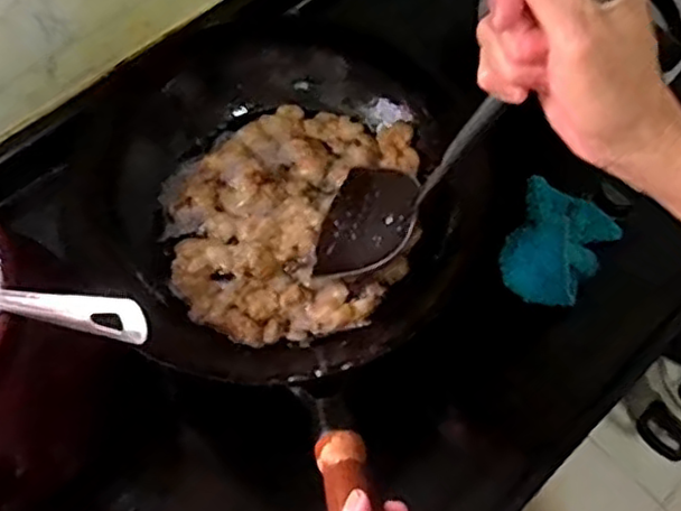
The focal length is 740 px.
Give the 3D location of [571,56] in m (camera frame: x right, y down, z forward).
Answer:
(0.102, -0.087, 0.312)

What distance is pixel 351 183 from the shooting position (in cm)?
63.3

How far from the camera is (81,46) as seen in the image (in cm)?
70.6

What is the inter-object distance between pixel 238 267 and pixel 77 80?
27.3cm

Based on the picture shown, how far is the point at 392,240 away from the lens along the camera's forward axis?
570 millimetres

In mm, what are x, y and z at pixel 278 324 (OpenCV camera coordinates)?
(-46, 53, 588)

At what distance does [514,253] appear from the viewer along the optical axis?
64.2 cm

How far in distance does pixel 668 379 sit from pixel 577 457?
0.282 m

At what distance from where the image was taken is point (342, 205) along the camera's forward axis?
623 millimetres

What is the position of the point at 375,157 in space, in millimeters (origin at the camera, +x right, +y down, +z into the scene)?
(34, -87, 652)

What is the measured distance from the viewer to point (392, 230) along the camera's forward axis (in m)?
0.568

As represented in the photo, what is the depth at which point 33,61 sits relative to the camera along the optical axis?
681 mm

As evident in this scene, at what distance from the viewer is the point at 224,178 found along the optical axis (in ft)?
2.154

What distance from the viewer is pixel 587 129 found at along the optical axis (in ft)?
1.083
